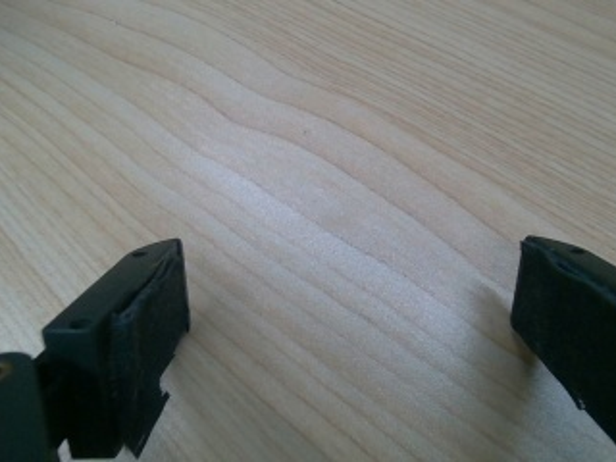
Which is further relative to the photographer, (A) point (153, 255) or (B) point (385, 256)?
(B) point (385, 256)

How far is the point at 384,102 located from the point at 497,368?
87mm

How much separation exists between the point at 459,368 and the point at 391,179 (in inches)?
2.14

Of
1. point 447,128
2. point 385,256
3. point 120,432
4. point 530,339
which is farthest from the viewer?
point 447,128

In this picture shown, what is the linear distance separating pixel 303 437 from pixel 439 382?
3.3cm

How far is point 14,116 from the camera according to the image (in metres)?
0.135

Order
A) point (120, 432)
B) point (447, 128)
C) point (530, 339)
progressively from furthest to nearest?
point (447, 128)
point (530, 339)
point (120, 432)

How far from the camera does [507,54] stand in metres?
0.148

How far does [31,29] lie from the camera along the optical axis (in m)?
0.157

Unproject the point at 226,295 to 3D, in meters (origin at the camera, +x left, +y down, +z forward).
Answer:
(0.020, 0.016, 0.105)

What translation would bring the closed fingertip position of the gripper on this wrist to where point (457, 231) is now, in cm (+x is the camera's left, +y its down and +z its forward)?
(-3.0, -0.6, 0.1)

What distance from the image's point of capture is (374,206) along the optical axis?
11.7 cm

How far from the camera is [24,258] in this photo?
4.34 inches

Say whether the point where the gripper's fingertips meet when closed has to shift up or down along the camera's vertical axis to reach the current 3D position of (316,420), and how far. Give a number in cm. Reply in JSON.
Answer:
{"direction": "down", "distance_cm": 3.5}

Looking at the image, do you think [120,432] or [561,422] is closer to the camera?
[120,432]

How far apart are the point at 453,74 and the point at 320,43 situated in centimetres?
4.9

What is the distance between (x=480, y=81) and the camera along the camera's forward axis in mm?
142

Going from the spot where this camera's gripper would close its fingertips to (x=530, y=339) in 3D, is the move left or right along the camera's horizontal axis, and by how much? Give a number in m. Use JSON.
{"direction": "right", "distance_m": 0.038}

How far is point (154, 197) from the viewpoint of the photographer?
0.119 metres

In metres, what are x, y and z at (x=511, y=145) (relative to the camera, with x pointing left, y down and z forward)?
(-0.063, -0.026, 0.128)

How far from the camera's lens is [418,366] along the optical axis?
0.097 meters

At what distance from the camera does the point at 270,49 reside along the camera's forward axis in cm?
15.0

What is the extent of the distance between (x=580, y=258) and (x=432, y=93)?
0.083 m

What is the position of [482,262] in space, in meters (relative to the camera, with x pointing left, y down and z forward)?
(-0.046, 0.008, 0.109)

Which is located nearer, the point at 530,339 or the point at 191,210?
the point at 530,339

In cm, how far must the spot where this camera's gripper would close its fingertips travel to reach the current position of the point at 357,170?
2.7

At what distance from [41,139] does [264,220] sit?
0.077m
